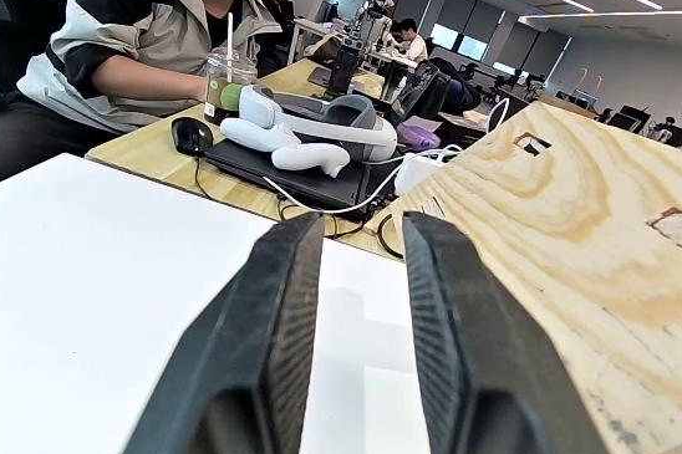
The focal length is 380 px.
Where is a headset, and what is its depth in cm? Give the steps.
Pixel: (350, 129)
Edges: (222, 124), (395, 140)
Span in the image = √((395 - 222)² + (140 - 124)²) = 174 px
Physical span ≈ 32.3 cm
Depth = focal length · physical span / span in the image = 380 · 32.3 / 174 = 70.5 cm
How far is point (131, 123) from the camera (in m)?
0.901
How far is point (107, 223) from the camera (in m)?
0.411
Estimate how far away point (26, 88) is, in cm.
84.6
